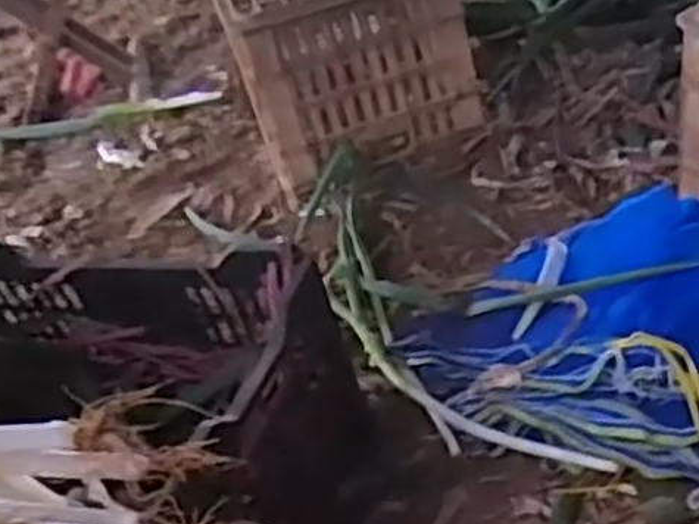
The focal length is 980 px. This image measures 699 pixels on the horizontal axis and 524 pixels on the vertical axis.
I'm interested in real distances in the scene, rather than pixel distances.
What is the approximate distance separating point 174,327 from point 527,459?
1.369ft

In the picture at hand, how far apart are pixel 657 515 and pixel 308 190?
2.504 feet

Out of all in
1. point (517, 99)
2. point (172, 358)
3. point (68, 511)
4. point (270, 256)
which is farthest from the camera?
point (517, 99)

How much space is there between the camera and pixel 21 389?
1.202 metres

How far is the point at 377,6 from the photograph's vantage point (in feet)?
4.768

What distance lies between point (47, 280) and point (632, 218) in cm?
67.8

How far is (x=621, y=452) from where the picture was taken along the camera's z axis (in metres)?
1.000

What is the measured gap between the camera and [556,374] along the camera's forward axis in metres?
1.061

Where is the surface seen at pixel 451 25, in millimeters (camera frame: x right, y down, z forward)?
(158, -338, 1480)

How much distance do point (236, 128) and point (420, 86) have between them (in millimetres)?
373

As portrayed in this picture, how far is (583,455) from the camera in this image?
3.412 ft

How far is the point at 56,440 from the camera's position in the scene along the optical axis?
2.619ft

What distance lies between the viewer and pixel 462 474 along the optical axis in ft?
3.521

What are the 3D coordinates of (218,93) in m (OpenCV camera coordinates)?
(-0.211, -0.288, 1.876)

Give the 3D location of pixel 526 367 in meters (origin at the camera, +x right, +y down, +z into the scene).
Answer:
(0.202, 0.119, 1.092)

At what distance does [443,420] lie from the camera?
1.135 m

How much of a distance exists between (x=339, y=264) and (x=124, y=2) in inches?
45.32

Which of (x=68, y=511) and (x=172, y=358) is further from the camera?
(x=172, y=358)

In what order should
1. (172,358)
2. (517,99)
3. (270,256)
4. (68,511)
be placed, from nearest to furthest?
1. (68,511)
2. (270,256)
3. (172,358)
4. (517,99)

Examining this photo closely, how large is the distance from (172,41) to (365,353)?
3.542ft

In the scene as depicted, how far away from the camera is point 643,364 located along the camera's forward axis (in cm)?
99.3

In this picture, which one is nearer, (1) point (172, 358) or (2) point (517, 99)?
(1) point (172, 358)
